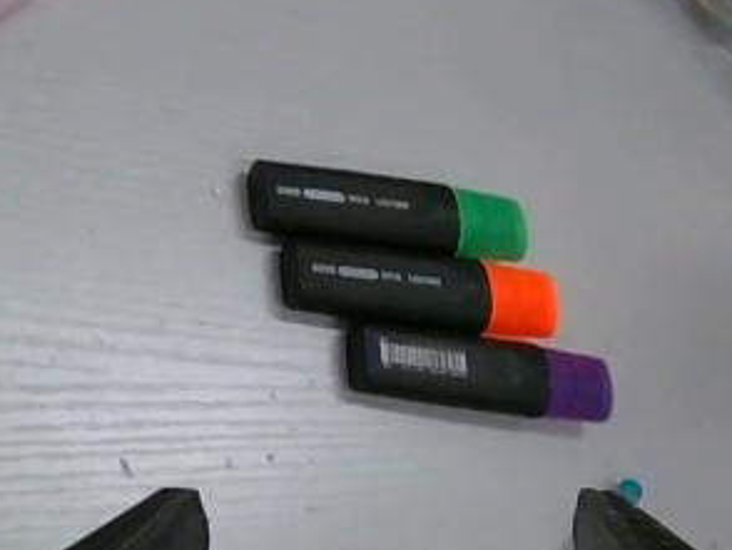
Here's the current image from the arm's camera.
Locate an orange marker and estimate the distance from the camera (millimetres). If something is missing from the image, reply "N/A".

<414, 289>, 321 millimeters

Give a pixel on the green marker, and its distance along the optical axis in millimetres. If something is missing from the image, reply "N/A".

<382, 207>, 326 millimeters

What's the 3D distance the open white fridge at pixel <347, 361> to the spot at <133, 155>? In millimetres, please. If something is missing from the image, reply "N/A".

N/A

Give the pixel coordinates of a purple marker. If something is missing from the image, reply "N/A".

<476, 372>

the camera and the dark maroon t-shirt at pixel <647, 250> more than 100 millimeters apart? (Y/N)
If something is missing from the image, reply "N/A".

N/A

